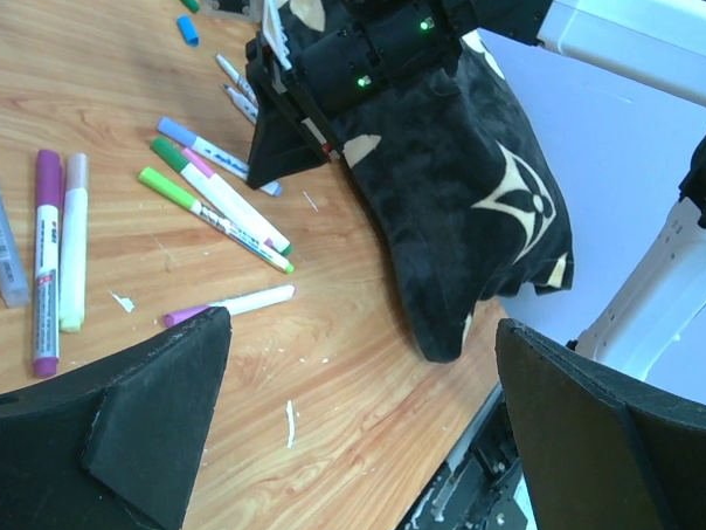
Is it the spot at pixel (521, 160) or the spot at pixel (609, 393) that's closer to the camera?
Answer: Going with the spot at pixel (609, 393).
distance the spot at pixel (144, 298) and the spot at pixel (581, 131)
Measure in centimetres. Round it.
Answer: I'd say 72cm.
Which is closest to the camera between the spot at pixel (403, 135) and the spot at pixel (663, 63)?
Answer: The spot at pixel (663, 63), I think.
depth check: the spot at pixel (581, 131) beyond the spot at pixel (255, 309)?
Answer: yes
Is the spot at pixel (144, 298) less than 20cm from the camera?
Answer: no
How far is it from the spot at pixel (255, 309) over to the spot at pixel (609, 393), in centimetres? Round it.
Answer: About 30cm apart.
